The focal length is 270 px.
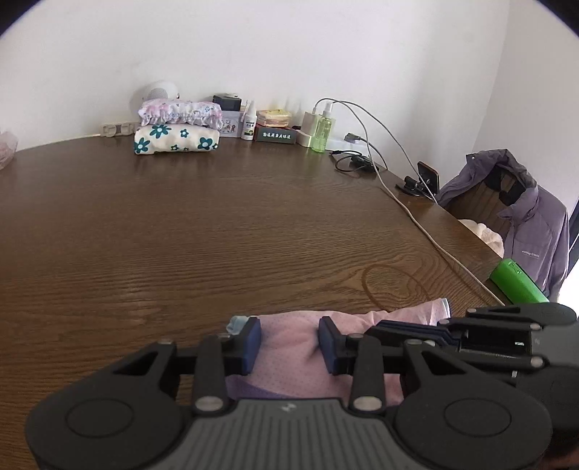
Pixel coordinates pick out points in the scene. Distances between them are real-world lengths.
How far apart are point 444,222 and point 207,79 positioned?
2.048 ft

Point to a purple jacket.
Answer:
(525, 224)

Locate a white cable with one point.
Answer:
[417,223]

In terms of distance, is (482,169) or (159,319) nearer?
(159,319)

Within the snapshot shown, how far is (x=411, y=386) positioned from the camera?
7.5 centimetres

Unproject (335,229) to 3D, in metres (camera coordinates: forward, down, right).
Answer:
(0.319, -0.039, 0.055)

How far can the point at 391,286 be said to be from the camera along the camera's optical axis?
0.254m

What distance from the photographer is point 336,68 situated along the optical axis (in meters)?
0.618

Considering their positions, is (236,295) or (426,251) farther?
(426,251)

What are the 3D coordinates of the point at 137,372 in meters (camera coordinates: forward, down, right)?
(0.075, 0.037, -0.051)

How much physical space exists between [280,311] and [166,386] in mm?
131

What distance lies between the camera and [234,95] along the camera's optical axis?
0.546m

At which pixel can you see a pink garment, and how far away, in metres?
(416,315), 0.193 metres

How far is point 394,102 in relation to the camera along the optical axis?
747 mm

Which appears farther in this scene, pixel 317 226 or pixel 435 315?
pixel 317 226

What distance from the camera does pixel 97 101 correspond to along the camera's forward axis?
1.438 ft

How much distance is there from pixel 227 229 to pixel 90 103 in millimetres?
567

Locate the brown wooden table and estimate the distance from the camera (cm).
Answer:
(217, 235), 25.7 cm

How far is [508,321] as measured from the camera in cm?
12.6

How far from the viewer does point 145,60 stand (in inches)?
16.99

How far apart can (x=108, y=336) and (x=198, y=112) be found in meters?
0.390
